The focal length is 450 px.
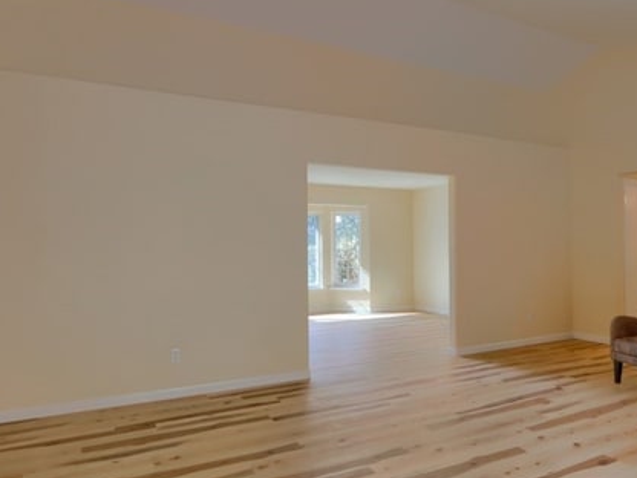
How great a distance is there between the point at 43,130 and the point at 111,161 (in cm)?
50

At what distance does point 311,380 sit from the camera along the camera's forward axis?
432 centimetres

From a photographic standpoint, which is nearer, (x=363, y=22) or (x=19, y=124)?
(x=19, y=124)

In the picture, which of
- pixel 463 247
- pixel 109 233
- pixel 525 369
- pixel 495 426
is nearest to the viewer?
pixel 495 426

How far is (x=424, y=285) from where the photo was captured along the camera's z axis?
28.7ft

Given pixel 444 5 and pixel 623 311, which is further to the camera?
pixel 623 311

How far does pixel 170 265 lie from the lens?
394cm

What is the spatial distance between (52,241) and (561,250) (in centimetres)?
581

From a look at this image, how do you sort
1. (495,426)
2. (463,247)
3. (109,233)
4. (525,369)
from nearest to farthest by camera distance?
1. (495,426)
2. (109,233)
3. (525,369)
4. (463,247)

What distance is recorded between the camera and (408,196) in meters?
9.08

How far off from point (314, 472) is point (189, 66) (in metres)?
3.33

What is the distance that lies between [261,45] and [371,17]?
1.03 metres

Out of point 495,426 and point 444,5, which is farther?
point 444,5

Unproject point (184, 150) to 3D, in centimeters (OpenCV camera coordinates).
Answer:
(-114, -75, 399)

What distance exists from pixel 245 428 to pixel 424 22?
3.85m

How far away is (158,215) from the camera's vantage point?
3.91m

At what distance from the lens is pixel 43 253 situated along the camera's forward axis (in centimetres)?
357

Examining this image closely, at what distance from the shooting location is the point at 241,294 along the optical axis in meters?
4.18

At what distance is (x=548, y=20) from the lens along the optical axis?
13.9ft

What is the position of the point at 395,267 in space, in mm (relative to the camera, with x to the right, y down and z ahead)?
(1554, 571, 8920)

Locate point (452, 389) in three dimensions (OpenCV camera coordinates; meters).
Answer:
(1.20, 1.34, 3.94)

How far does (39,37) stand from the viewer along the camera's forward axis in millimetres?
3575

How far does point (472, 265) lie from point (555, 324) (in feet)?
5.35
